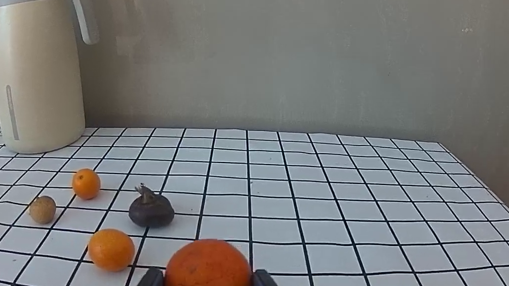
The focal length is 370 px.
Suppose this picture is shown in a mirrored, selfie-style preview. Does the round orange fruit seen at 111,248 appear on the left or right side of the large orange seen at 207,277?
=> Right.
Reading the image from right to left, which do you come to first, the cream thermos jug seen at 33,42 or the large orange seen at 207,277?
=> The large orange.
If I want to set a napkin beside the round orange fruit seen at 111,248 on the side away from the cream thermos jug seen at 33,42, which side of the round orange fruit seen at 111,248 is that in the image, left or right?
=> Right.
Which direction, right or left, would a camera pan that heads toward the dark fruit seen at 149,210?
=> Left.
